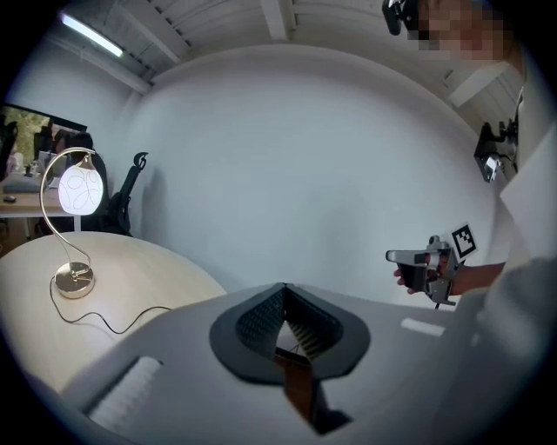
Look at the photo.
Query: Could you estimate how far point (332,267) is from the camera, in inches? Return JSON.
Result: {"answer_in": 29.4}
Query: Depth to point (335,262), please. In inches, please. Return JSON.
Result: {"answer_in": 29.3}
Query: Tell me how far into the scene point (298,154) sits, measured from the camera. In inches, please. Return JSON.
Result: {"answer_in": 31.0}
